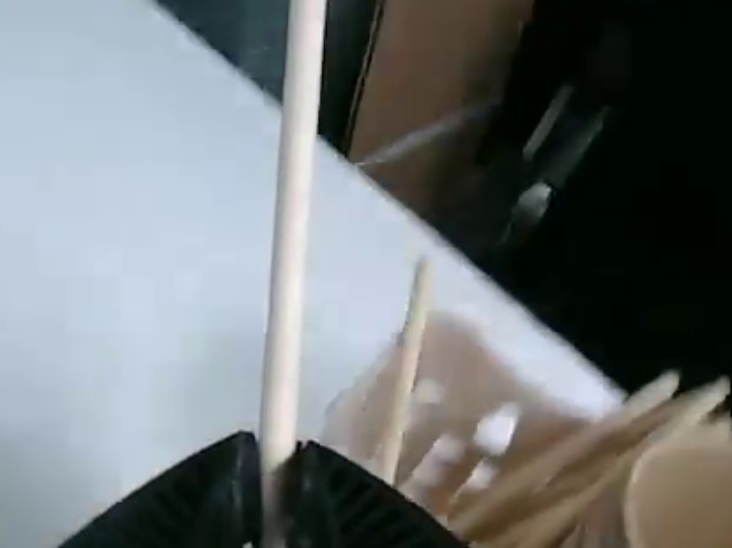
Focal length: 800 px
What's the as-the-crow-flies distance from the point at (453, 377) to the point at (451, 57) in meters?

1.149 meters

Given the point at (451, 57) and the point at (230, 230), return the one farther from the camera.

the point at (451, 57)

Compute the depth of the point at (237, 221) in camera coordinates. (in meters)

0.473 meters

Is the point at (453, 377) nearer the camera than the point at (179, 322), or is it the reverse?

the point at (453, 377)

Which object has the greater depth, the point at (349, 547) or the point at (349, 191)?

the point at (349, 191)

